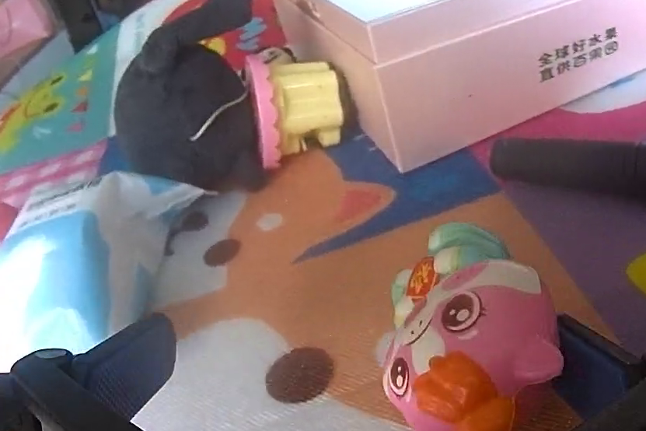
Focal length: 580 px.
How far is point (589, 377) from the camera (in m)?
0.106
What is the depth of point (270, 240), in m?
0.236
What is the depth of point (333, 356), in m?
0.178
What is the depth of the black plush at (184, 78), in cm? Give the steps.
Physical span ~ 7.3 cm
Edges: (180, 17), (192, 185)
Span in pixels = sqrt((192 - 180)**2 + (185 - 17)**2) = 168 px
Depth = focal length * physical span / span in pixels = 580 * 7.3 / 168 = 25.2 cm
